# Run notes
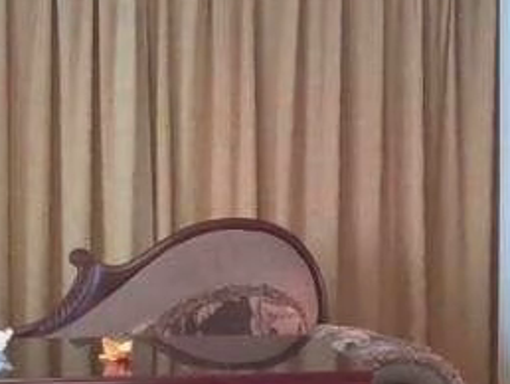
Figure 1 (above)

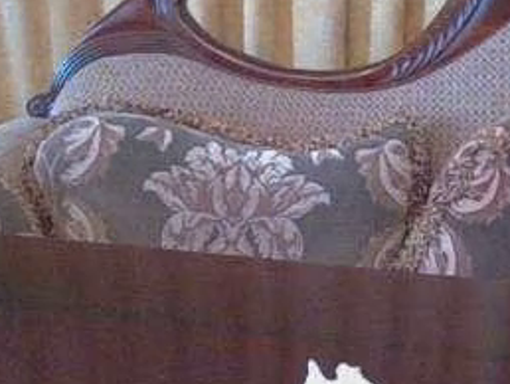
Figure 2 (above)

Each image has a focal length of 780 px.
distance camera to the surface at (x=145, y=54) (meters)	1.60
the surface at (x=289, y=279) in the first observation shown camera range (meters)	2.57
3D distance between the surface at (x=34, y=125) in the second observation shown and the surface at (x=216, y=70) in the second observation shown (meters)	0.40
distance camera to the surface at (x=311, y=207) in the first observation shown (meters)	3.21
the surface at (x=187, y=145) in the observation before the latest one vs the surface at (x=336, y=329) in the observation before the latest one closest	surface at (x=336, y=329) in the observation before the latest one
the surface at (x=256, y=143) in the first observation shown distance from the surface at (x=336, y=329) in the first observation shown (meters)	1.09
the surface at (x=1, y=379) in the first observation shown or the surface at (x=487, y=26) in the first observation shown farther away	surface at (x=487, y=26) in the first observation shown
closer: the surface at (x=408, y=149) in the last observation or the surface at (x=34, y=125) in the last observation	surface at (x=408, y=149) in the last observation
